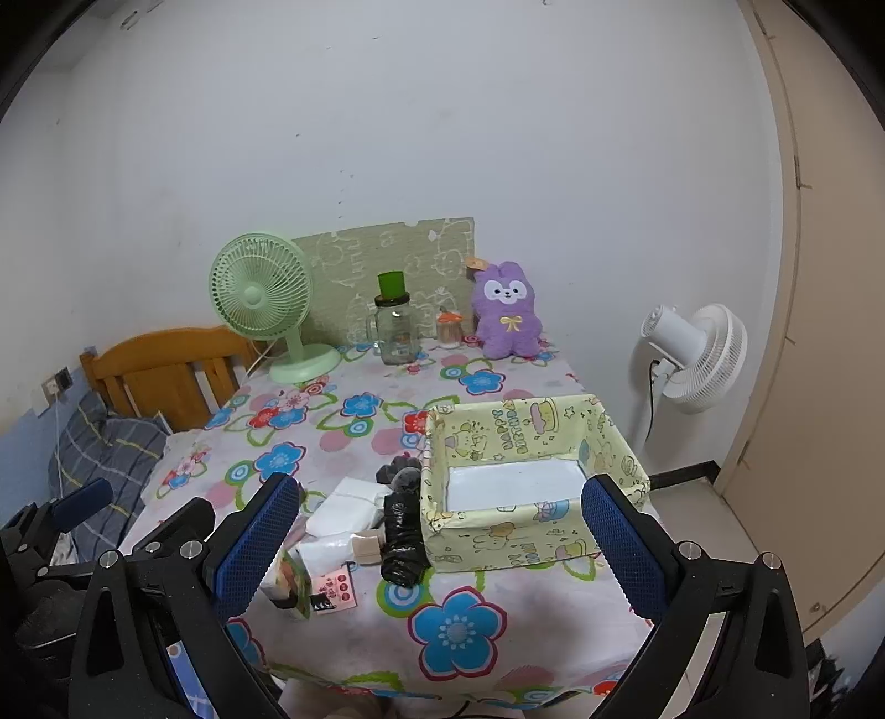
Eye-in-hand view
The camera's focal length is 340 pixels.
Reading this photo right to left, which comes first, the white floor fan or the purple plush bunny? the white floor fan
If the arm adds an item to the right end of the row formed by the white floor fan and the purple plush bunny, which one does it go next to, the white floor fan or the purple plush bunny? the white floor fan
